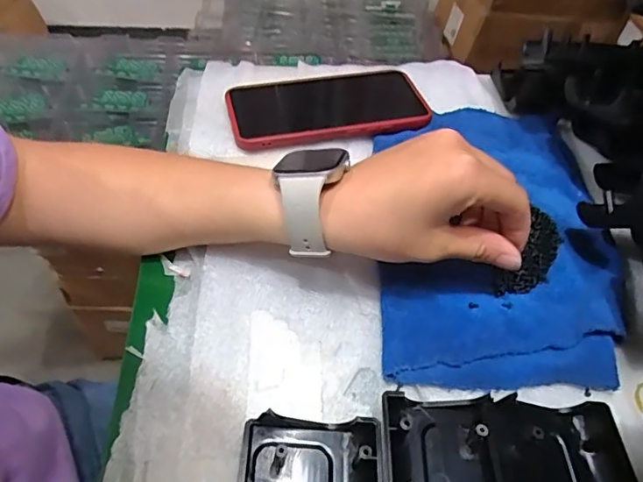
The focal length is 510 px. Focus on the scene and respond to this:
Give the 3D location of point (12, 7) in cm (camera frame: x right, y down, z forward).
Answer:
(-83.5, -63.1, 137.6)

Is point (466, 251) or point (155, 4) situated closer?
point (466, 251)

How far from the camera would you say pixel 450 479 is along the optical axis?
0.854 ft

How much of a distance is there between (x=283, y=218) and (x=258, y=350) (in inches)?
3.08

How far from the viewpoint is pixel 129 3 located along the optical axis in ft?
5.026

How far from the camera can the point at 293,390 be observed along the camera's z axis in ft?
0.929

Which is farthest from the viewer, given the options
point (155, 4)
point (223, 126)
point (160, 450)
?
point (155, 4)

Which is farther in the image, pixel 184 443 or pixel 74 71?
pixel 74 71

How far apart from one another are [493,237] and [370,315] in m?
0.087

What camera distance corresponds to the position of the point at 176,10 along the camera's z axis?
5.042ft

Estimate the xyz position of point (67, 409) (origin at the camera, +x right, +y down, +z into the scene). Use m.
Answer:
(-0.231, 0.153, 0.461)

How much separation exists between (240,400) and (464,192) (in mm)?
163

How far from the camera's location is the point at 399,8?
1611mm

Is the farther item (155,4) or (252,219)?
(155,4)

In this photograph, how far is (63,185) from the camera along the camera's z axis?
1.062 ft

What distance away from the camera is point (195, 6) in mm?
1537

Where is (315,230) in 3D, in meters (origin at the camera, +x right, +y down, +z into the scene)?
(-0.003, -0.006, 0.278)

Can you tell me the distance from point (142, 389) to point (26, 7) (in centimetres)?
153.5

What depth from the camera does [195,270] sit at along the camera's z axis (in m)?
0.328

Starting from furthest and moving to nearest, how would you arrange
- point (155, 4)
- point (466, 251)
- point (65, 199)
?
point (155, 4) → point (65, 199) → point (466, 251)

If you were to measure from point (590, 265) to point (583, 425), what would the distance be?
0.116m

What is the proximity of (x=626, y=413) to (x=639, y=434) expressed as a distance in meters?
0.012

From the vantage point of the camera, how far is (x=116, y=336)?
1.019 metres
